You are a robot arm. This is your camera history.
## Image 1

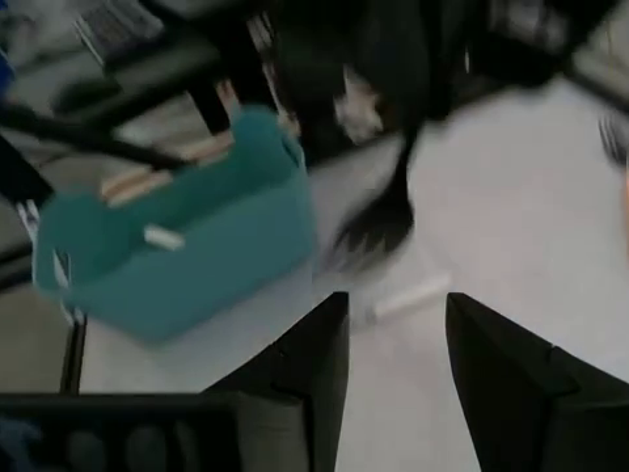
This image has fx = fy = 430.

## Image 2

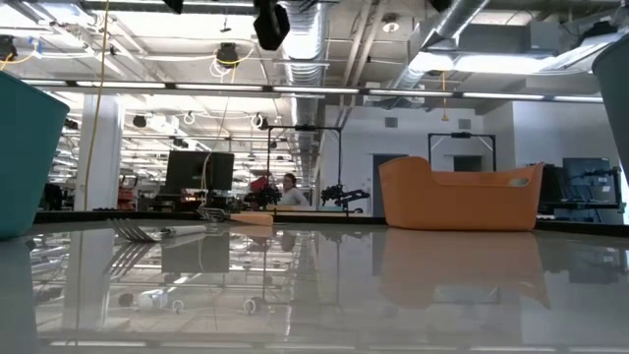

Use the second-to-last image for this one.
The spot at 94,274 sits fifty-two centimetres from the camera.
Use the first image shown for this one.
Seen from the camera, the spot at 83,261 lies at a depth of fifty-one centimetres.
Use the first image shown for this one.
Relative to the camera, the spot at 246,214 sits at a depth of forty-one centimetres.
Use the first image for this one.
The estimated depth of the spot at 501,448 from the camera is seven centimetres.
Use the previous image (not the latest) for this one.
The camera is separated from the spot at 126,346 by forty-nine centimetres.
